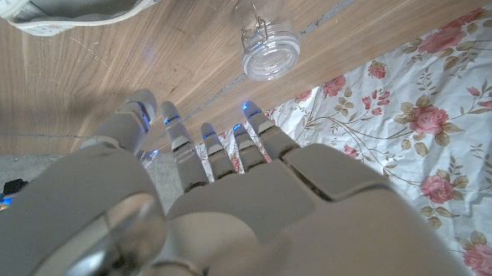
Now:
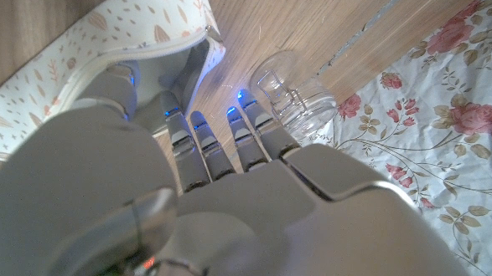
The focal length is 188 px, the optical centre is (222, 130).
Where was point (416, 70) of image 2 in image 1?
[402, 65]
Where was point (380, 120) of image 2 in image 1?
[354, 104]
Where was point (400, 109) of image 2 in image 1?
[374, 98]
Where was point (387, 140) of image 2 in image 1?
[353, 124]
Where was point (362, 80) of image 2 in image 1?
[351, 62]
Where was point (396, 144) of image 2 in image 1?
[359, 128]
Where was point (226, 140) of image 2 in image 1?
[207, 75]
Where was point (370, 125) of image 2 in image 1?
[345, 107]
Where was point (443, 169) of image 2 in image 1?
[387, 158]
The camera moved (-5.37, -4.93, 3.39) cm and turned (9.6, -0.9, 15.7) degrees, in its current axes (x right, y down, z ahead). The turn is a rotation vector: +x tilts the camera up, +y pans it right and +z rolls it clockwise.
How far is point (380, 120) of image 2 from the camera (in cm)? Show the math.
Match in image 1: (354, 104)
Lens distortion: small
Without the rotation = (354, 104) rotated by (-9.6, 0.9, -15.7) degrees = (348, 101)
Disparity in x = 348 - 380 = -32 px
Pixels from centre = 348 - 222 = 126 px
Depth = (focal length * move right - pixels from centre * move ahead) / disparity = (188 * (-5.37) - 126 * 3.39) / (-32) = (-1009.56 - 427.14) / (-32) = -1436.7 / (-32) = 44.9 cm
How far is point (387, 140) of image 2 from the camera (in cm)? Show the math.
Match in image 1: (353, 124)
Lens distortion: small
Without the rotation = (353, 124) rotated by (-9.6, 0.9, -15.7) degrees = (354, 119)
Disparity in x = 354 - 387 = -33 px
Pixels from centre = 354 - 222 = 132 px
Depth = (focal length * move right - pixels from centre * move ahead) / disparity = (188 * (-5.37) - 132 * 3.39) / (-33) = (-1009.56 - 447.48) / (-33) = -1457.04 / (-33) = 44.2 cm
